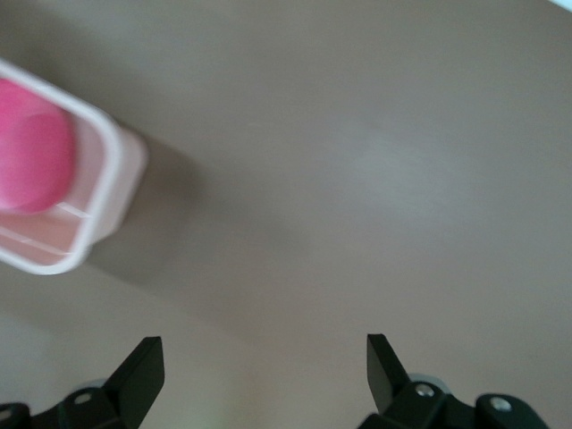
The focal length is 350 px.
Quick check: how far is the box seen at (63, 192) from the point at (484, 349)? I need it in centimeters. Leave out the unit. 75.0
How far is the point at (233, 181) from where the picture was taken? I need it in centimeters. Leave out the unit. 57.0
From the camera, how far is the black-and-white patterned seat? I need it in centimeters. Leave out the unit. Not found.
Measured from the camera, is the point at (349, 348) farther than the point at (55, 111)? Yes.
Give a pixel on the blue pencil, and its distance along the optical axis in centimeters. Blue pencil not found.
